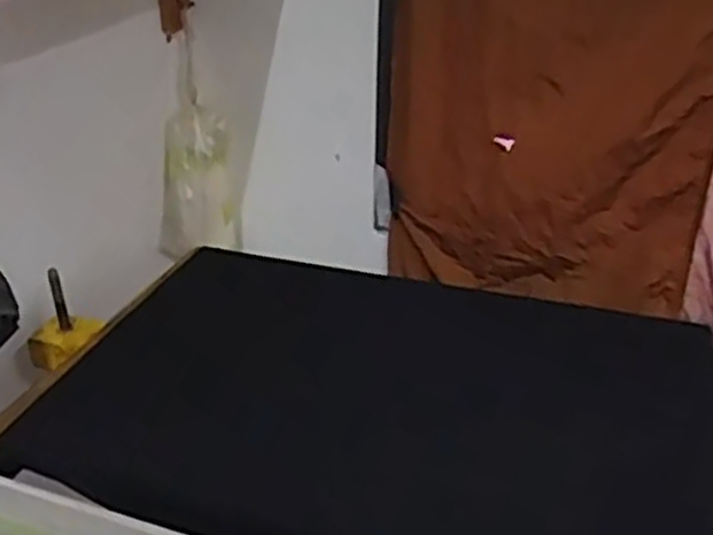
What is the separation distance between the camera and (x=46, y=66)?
112.5cm

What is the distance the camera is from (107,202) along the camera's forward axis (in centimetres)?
121.0

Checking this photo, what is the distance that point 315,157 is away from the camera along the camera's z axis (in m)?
1.237

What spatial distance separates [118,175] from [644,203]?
71.9cm

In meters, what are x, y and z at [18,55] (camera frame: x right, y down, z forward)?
(-0.447, -0.281, 1.105)

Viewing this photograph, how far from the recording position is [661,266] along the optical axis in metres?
1.117

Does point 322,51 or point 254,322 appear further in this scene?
point 322,51

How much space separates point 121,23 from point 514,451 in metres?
0.756

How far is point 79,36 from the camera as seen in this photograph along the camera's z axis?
3.720ft

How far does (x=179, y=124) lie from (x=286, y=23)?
0.212 metres

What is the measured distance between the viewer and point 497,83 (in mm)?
1053

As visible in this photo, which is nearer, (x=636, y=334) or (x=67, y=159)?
(x=636, y=334)

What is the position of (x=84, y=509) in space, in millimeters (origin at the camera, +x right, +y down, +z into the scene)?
(-207, 184, 635)

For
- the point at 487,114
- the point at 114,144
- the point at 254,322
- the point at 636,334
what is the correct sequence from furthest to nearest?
the point at 114,144 → the point at 487,114 → the point at 254,322 → the point at 636,334

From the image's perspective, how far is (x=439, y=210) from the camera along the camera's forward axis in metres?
1.197

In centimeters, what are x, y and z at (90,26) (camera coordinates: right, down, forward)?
(-36.0, -32.5, 113.4)

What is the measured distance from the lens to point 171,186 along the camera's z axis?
1.239m

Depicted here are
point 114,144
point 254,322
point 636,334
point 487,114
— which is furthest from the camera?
point 114,144

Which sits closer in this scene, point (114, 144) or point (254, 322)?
point (254, 322)

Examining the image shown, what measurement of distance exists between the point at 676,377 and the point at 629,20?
0.383 metres

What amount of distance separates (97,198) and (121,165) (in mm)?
58

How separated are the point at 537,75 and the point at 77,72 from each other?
2.002ft

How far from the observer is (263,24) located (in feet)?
3.803
